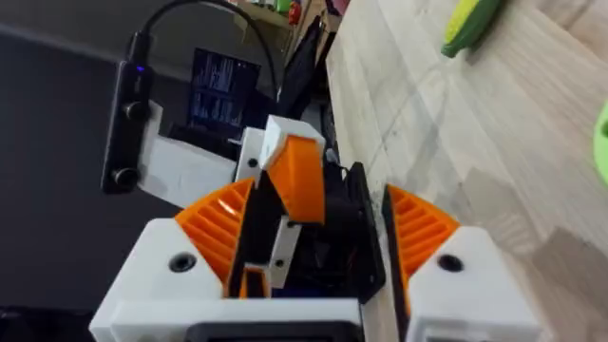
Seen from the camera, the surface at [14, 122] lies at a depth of 2.36 m.
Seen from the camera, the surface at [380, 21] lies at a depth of 0.60 m.
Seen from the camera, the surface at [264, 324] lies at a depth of 0.11 m.
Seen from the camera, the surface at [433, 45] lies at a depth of 0.42 m.
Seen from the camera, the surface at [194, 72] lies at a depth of 2.07 m.
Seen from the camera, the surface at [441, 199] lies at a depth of 0.34 m.
